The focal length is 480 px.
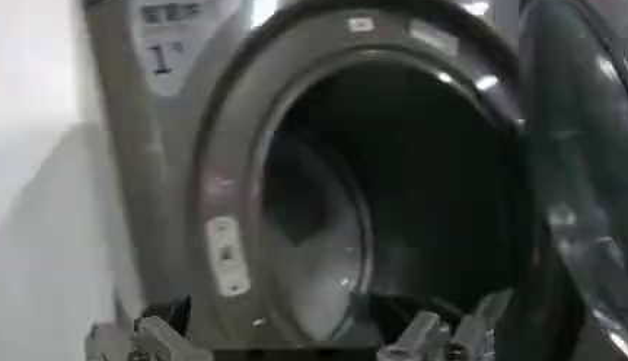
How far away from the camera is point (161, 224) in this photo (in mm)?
486

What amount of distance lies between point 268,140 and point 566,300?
1.298 ft

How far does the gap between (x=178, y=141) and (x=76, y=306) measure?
849 millimetres

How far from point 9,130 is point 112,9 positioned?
83.0cm

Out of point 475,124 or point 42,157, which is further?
point 42,157

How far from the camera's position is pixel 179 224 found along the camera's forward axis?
1.601 ft

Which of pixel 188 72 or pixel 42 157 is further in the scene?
pixel 42 157

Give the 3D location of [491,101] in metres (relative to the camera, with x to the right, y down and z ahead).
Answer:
(0.223, -0.100, 0.641)

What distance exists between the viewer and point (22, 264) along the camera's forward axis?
109.7cm

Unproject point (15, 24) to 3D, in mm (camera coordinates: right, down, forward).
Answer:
(-773, -406, 1176)

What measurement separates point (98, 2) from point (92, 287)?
0.854m

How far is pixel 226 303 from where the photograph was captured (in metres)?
0.487

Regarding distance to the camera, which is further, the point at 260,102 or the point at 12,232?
the point at 12,232

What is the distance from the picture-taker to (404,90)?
64.4 centimetres

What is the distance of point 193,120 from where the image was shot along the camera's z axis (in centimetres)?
51.1

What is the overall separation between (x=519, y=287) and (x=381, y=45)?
1.132ft

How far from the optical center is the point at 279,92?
0.538m

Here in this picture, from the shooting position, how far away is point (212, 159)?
1.665 feet

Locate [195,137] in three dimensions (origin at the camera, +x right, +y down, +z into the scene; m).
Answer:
(-0.127, -0.046, 0.509)

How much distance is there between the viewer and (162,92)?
1.660 ft

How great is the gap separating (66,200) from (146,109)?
826 millimetres
